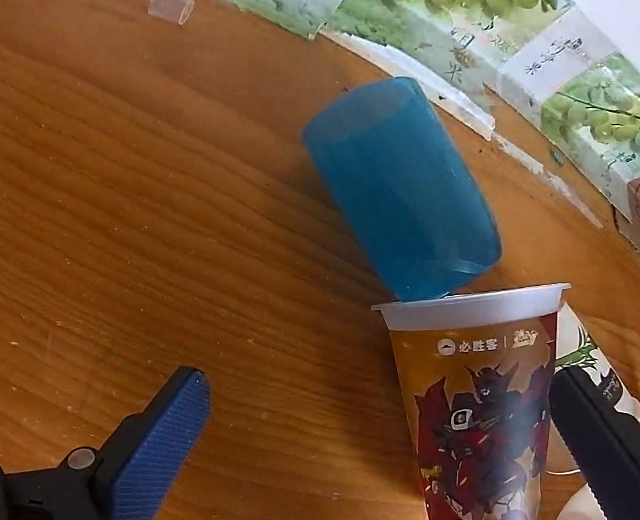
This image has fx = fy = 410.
est. distance pixel column 633, row 331 to the printed cup at column 477, row 416	29 cm.
3D distance between the wooden table at column 43, row 207 and pixel column 292, row 158	13 cm.
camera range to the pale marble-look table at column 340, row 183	Not in the image.
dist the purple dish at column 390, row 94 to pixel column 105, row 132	Not found.
pixel of the blue cup	column 398, row 188
